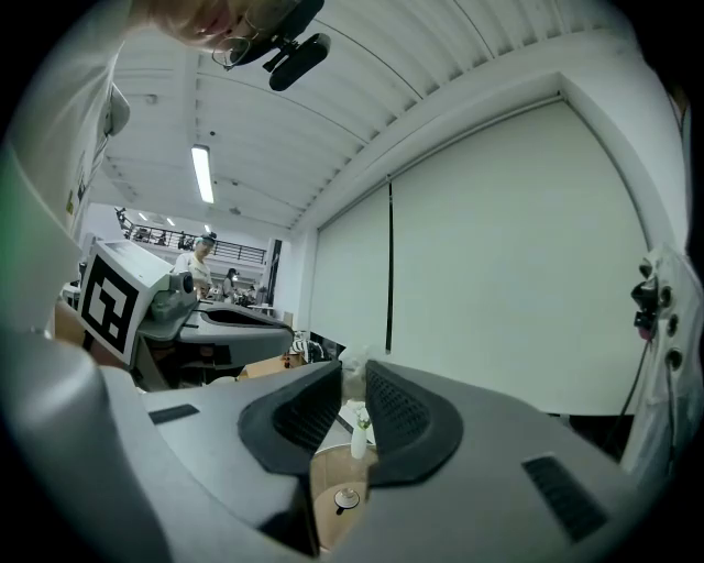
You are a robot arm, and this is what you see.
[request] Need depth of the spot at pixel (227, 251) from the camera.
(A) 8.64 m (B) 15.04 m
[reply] (A) 8.64 m
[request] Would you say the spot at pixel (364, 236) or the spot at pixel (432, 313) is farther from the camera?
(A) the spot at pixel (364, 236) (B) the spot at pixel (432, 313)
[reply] (A) the spot at pixel (364, 236)
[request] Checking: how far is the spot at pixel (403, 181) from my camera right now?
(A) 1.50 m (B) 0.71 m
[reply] (A) 1.50 m
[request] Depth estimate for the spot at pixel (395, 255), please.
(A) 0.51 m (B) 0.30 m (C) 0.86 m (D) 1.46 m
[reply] (D) 1.46 m
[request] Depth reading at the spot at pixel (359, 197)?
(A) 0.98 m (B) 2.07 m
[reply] (B) 2.07 m
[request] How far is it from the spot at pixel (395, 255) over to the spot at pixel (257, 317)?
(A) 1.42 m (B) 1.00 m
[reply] (A) 1.42 m
